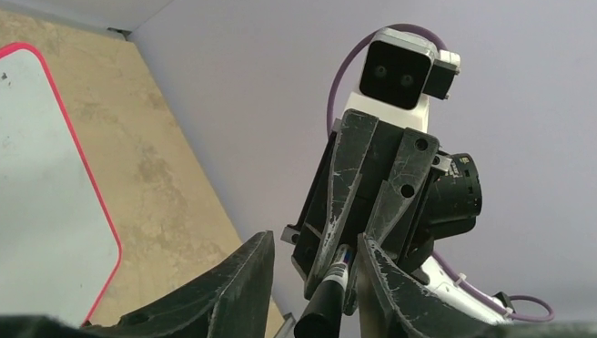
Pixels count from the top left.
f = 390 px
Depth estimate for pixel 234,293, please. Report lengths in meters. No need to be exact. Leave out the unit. 0.09
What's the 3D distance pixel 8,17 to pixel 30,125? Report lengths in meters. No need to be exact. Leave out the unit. 0.37
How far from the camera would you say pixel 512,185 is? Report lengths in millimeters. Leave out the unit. 698
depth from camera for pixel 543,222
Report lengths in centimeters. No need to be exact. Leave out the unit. 69
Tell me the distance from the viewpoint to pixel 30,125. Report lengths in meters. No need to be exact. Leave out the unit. 0.39
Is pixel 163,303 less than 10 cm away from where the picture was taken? Yes
